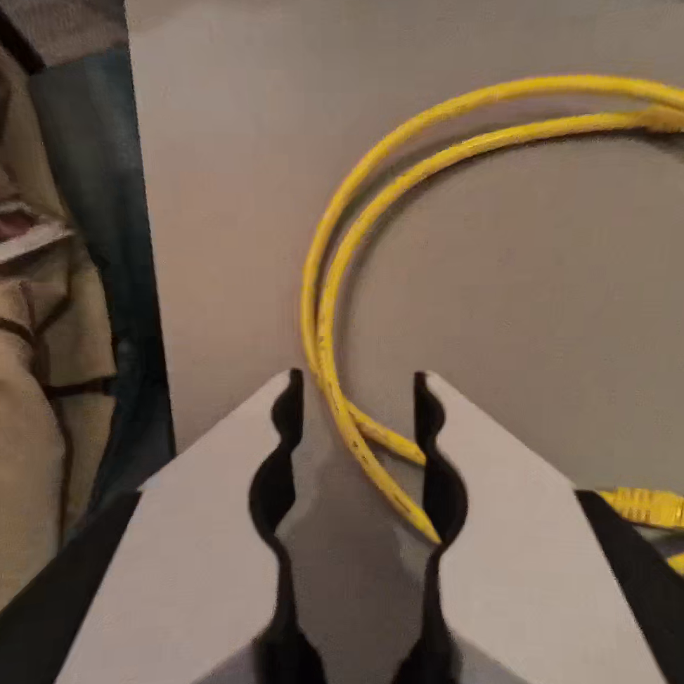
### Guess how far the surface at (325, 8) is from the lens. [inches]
11.0

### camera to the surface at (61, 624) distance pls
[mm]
68

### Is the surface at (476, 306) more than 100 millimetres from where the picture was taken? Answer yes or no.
Yes

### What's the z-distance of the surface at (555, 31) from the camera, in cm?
25.5

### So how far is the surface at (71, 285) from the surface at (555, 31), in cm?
27.7

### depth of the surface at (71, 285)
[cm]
34.4

